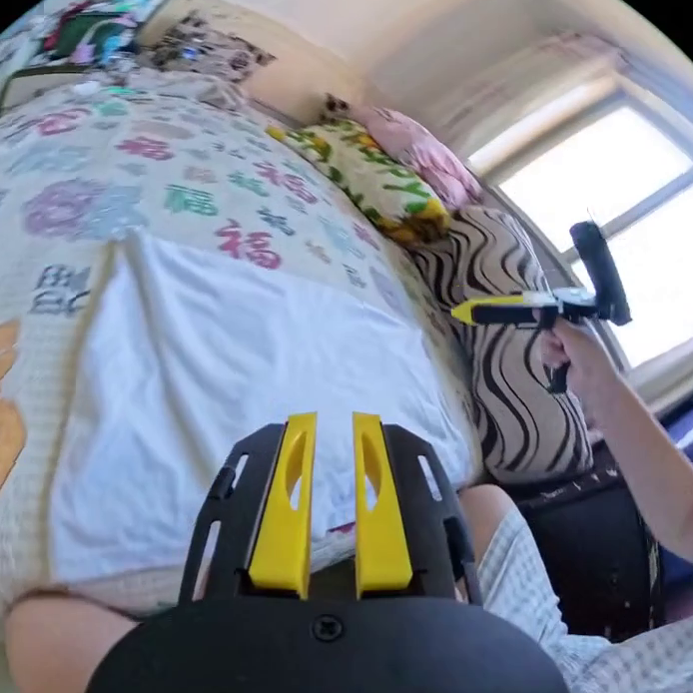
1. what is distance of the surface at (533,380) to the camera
roughly 68.5 cm
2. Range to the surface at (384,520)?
roughly 6.6 cm
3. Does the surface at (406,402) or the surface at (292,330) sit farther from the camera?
the surface at (406,402)
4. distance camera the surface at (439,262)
roughly 123.7 cm
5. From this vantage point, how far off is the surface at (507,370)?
roughly 72.1 cm
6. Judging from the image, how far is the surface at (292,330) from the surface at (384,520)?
roughly 35.2 cm
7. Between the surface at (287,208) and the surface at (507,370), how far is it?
roughly 72.4 cm
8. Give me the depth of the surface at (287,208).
roughly 66.5 cm
